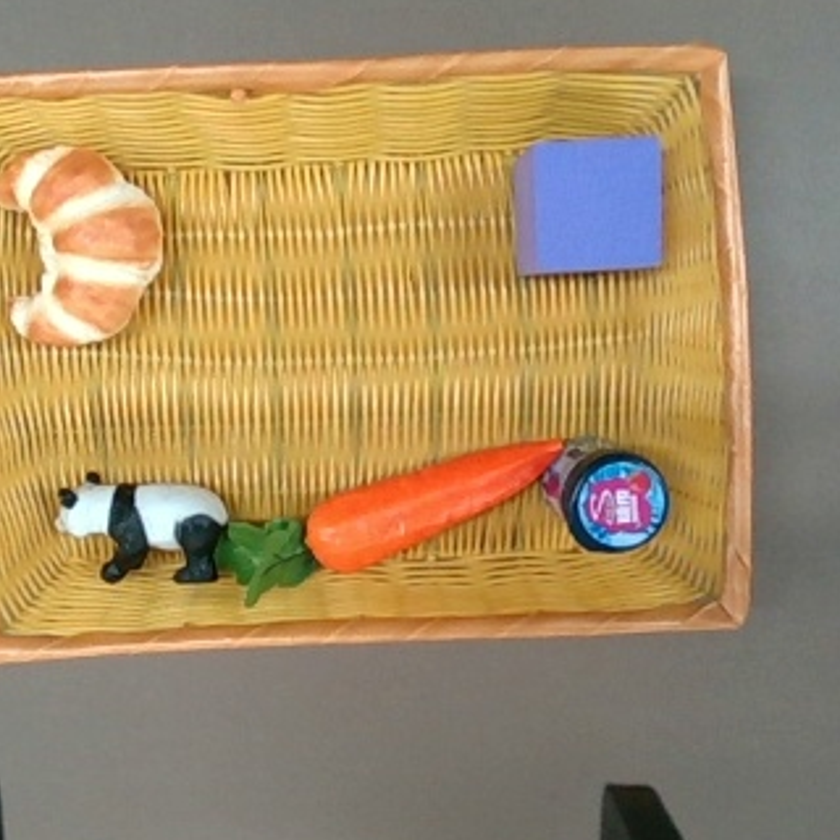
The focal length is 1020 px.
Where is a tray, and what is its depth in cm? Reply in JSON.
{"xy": [337, 332], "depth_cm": 54.7}
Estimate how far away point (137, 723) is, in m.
0.58
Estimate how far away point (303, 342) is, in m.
0.55
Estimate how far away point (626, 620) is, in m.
0.51
